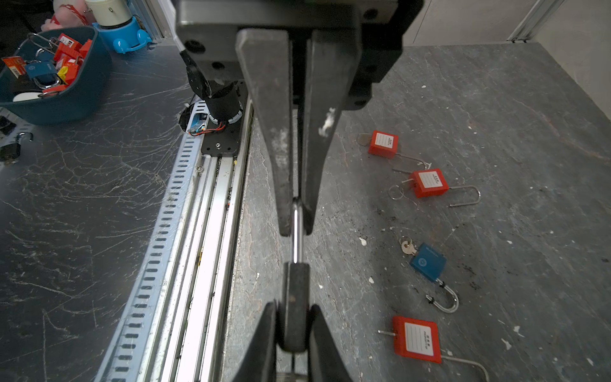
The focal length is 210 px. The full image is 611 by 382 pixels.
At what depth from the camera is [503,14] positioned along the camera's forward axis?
56.2 cm

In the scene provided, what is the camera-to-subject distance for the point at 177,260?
1.059ft

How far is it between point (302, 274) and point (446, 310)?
298mm

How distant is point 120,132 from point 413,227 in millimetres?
580

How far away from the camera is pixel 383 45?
0.332 feet

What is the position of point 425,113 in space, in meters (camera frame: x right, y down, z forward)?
(0.277, -0.150, 0.445)

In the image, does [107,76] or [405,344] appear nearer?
[405,344]

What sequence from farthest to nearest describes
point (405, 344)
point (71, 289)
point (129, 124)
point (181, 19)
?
1. point (129, 124)
2. point (71, 289)
3. point (405, 344)
4. point (181, 19)

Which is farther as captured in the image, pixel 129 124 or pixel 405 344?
pixel 129 124

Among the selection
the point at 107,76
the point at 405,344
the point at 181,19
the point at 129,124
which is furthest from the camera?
the point at 107,76

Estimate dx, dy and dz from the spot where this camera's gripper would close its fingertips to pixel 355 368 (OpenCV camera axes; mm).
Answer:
(78, 150, 164)

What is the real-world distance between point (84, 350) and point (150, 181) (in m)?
0.23

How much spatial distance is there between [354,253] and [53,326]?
16.52 inches

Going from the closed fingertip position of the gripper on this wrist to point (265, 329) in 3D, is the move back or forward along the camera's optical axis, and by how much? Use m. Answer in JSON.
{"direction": "back", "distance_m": 0.020}

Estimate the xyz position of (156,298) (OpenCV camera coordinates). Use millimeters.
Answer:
(-189, 139, 299)

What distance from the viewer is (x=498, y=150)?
396mm

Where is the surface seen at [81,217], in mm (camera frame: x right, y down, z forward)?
(-350, 42, 358)

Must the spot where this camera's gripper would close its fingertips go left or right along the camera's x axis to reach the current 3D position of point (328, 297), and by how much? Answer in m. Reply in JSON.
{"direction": "right", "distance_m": 0.051}

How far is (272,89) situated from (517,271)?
1.365 ft

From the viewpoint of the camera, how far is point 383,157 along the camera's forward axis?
39.7 cm

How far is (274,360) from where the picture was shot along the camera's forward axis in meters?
0.06

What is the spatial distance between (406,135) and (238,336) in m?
0.43

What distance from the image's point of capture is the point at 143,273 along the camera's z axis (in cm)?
31.4

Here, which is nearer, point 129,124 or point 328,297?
point 328,297

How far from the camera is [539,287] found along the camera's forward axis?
0.29m

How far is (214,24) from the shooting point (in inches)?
3.22

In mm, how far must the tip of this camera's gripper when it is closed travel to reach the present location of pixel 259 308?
224
